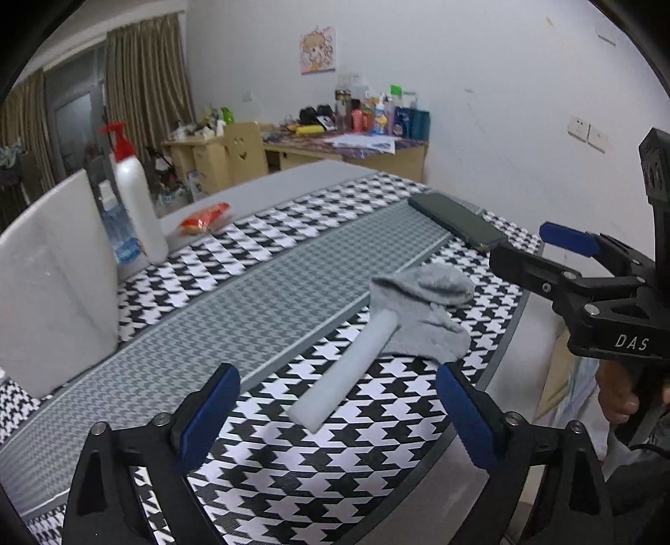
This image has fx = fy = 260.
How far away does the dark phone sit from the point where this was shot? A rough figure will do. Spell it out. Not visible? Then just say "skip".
Thirty-two centimetres
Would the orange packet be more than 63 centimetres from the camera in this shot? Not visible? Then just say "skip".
Nope
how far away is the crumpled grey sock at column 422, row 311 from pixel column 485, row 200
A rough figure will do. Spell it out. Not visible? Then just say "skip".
One hundred one centimetres
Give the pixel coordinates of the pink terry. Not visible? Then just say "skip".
skip
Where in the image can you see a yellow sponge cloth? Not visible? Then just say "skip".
skip
